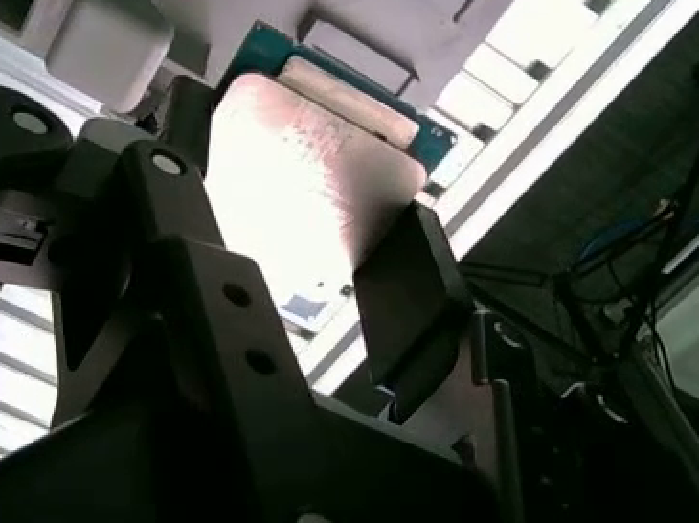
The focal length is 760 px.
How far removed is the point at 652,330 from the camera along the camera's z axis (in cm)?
125.5

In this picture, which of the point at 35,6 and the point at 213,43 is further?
the point at 213,43

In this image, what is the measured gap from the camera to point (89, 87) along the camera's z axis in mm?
210

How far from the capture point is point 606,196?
1.440m

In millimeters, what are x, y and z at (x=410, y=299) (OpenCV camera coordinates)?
(11, 7, 143)

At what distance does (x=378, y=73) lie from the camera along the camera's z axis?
1.162ft

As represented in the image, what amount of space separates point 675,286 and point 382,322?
136.7 centimetres

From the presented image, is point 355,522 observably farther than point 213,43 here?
No

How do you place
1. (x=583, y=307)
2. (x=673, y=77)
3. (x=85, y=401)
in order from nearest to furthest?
(x=85, y=401) → (x=673, y=77) → (x=583, y=307)

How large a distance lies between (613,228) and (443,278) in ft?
4.631

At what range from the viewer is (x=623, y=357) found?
3.937 ft

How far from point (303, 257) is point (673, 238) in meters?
1.219

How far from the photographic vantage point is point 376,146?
0.145 m

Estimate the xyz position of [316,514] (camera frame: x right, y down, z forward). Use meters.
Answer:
(-0.003, 0.022, 0.069)

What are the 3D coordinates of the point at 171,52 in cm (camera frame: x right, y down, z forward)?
(-7.7, -9.1, 32.0)

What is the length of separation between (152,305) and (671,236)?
1292 millimetres

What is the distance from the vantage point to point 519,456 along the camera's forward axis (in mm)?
94

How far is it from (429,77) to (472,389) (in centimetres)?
27.7

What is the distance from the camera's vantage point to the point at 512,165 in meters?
0.410

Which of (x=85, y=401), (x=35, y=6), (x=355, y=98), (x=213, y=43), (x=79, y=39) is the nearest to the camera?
(x=85, y=401)

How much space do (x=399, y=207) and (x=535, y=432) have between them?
0.063 m

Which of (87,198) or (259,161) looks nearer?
(87,198)

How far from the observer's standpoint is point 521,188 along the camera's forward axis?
0.418 metres
